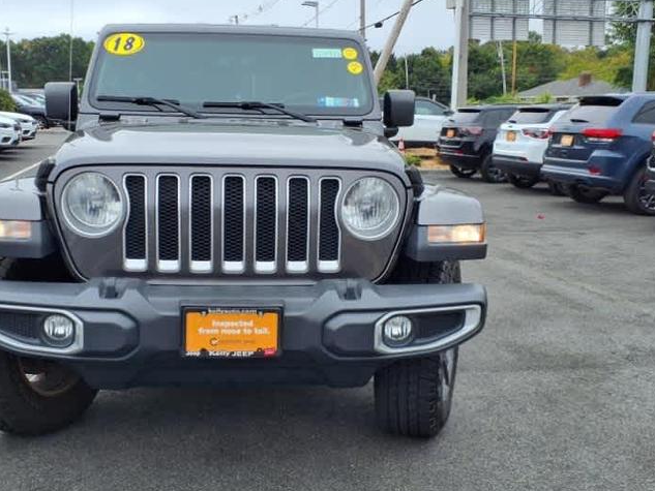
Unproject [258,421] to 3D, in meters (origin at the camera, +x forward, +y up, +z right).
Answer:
(3.95, -0.83, -0.33)

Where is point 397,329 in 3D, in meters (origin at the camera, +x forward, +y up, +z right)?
(3.06, -0.30, 0.25)

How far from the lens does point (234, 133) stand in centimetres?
356

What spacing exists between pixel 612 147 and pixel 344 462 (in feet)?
30.0

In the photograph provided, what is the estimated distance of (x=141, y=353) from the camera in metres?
2.91

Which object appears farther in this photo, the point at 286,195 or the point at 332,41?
the point at 332,41

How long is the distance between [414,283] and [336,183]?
1.85ft

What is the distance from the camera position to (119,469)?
11.1ft

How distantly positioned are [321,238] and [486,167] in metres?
13.9

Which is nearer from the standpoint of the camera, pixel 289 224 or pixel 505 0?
pixel 289 224

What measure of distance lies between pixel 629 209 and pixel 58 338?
10347 millimetres

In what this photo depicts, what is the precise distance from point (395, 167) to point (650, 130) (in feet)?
31.0

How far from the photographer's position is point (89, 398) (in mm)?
3924

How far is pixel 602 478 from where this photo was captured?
346 cm

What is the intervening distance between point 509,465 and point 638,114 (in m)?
9.31

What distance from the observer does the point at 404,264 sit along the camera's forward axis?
346cm

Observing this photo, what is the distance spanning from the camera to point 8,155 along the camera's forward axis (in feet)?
70.6

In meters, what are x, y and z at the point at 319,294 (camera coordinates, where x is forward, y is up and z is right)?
(3.03, -0.18, -0.03)

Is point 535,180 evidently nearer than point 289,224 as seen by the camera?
No

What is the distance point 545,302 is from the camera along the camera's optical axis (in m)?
6.61

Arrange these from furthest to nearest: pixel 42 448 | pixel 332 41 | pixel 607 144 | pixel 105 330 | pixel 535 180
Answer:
pixel 535 180 → pixel 607 144 → pixel 332 41 → pixel 42 448 → pixel 105 330

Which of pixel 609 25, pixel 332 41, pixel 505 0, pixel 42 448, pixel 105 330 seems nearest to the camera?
pixel 105 330

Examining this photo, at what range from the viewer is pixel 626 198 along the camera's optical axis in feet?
38.8
